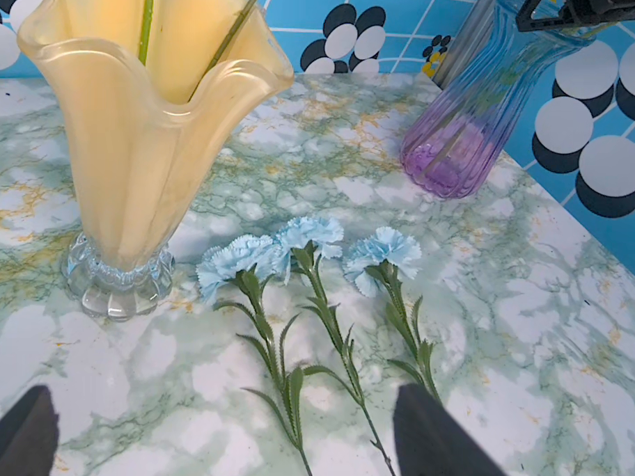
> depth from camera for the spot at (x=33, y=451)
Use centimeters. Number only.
8.5
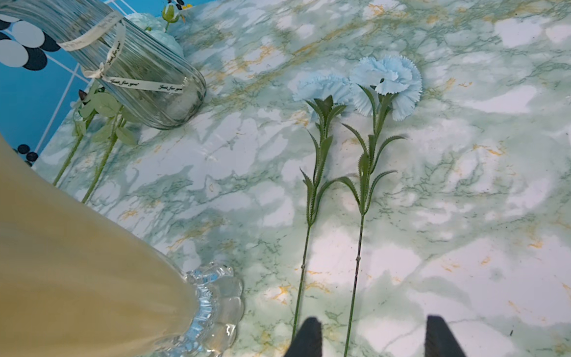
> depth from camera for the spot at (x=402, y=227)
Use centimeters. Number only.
27.6
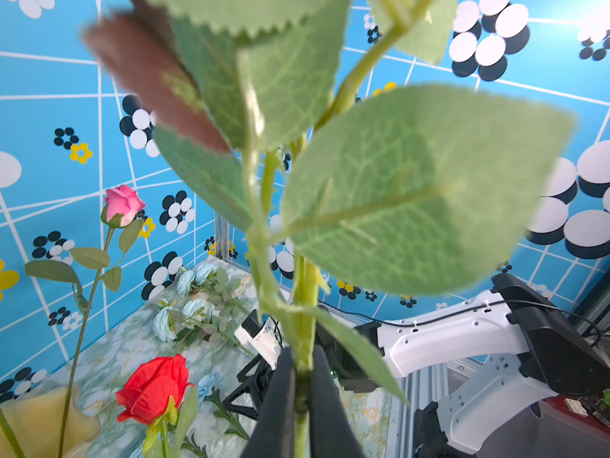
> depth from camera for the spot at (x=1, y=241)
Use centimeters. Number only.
41.4
